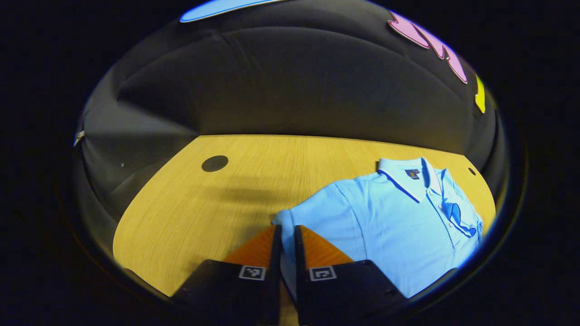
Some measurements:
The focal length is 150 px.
| the wooden table at 204,213/the spot at 362,244 farther from lens | The wooden table at 204,213. |
| the spot at 199,154/the spot at 382,229 farther from lens | The spot at 199,154. |
| the blue shirt at 385,217/the spot at 314,165 farther from lens | The spot at 314,165. |
